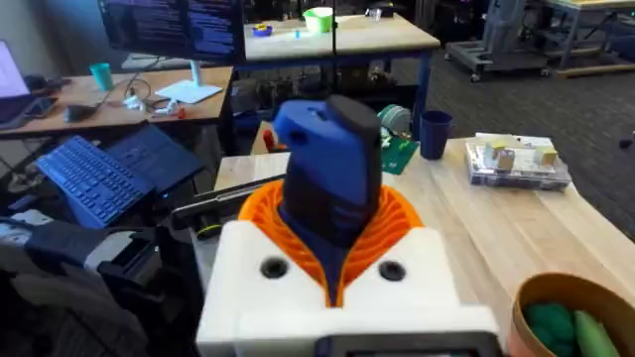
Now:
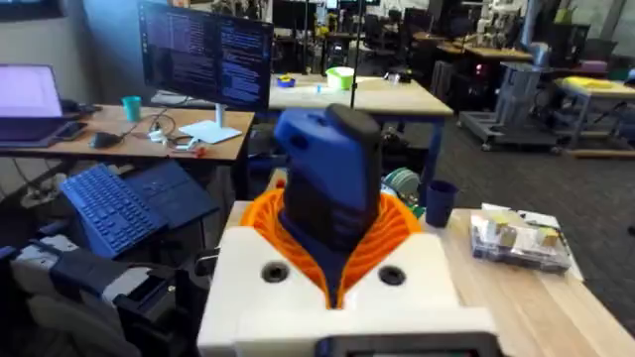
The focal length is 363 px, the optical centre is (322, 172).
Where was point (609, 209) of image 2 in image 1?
[601, 126]
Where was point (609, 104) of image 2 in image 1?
[599, 17]
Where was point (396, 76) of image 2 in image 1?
[377, 11]
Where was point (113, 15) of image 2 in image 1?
out of view
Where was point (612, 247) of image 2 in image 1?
[605, 162]
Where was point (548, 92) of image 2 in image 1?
[536, 11]
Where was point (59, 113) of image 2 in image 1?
[25, 91]
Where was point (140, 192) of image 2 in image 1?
[121, 161]
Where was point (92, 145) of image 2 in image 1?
[66, 119]
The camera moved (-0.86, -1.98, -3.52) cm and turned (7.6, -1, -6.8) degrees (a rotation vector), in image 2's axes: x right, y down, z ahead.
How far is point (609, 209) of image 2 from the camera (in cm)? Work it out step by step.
Match in image 1: (601, 126)
Lens distortion: small
Without the rotation = (601, 126) rotated by (-7.6, 1, 6.8) degrees = (611, 208)
Disparity in x = 611 - 609 = 2 px, too small to triangulate
Depth by eye: about 276.0 cm
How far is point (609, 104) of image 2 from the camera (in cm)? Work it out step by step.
Match in image 1: (599, 17)
Lens distortion: small
Without the rotation = (599, 17) rotated by (-7.6, 1, 6.8) degrees = (611, 102)
Disparity in x = 611 - 609 = 2 px, too small to triangulate
Depth by eye: about 410.1 cm
